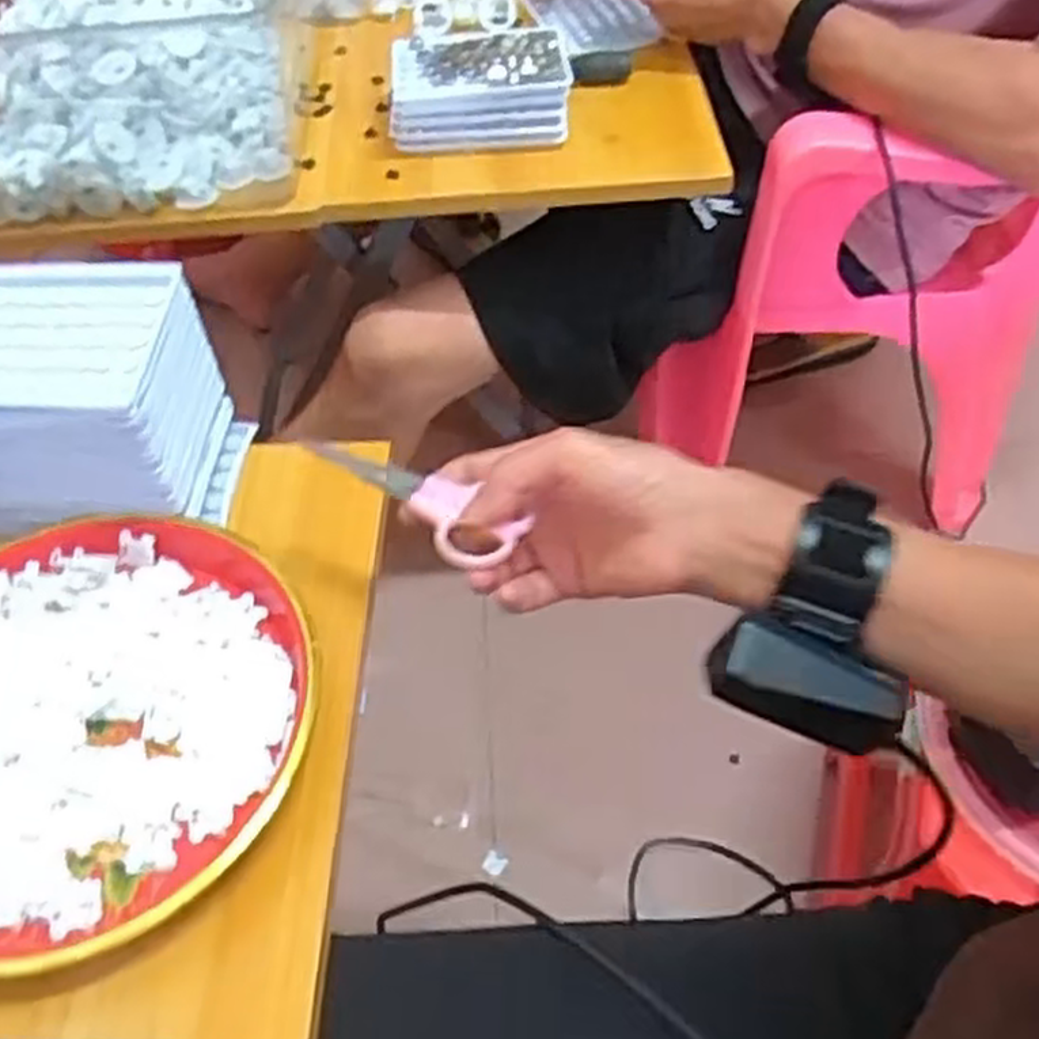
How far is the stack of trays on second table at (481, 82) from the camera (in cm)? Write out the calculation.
Opposite edges: (389, 94), (573, 85)
True span ≈ 14.0 cm
Apparent span = √((573 − 389)² + (94 − 85)²) = 184 px
Focal length ≈ 1030 px
Depth = focal length × true span ÷ apparent span = 1030 × 14.0 ÷ 184 = 78.4 cm
